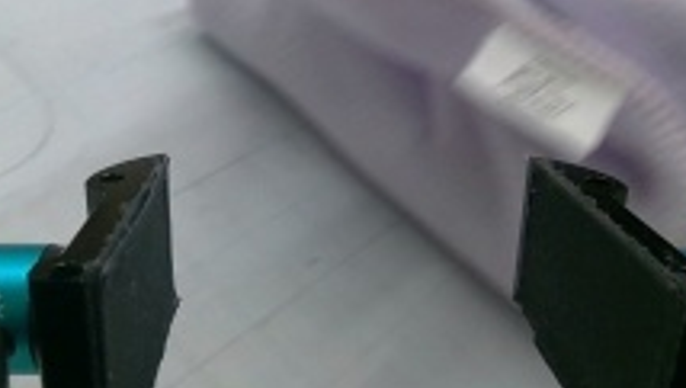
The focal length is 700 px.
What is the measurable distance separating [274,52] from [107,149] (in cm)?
6.5

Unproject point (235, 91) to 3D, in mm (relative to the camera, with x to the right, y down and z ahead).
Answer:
(-38, -36, 244)

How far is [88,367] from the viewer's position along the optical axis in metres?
0.07

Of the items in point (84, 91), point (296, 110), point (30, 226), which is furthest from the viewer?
point (296, 110)

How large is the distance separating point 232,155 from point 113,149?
1.46 inches

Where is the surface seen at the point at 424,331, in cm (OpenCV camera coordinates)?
(2.2, 3.8, 19.4)

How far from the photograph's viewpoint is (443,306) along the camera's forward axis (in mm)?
202

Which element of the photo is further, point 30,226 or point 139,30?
point 139,30

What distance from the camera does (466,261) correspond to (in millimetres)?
213

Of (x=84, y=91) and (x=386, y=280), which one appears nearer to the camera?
(x=386, y=280)

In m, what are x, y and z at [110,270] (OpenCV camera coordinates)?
(-0.025, 0.008, 0.073)

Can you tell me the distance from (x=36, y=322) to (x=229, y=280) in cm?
11.9

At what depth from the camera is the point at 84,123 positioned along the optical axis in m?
0.21

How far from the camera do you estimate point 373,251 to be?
0.688 feet

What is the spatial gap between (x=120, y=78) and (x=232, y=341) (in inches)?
4.25

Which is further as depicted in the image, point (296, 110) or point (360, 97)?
point (296, 110)

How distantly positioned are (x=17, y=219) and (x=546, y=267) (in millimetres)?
144

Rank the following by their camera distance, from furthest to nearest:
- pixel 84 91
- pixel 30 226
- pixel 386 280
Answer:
pixel 84 91 > pixel 386 280 > pixel 30 226

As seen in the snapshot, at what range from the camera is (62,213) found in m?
0.19

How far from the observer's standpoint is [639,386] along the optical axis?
79 millimetres

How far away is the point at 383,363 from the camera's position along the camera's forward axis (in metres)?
0.18

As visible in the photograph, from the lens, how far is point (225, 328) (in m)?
0.18

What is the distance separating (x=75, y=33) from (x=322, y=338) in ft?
0.48
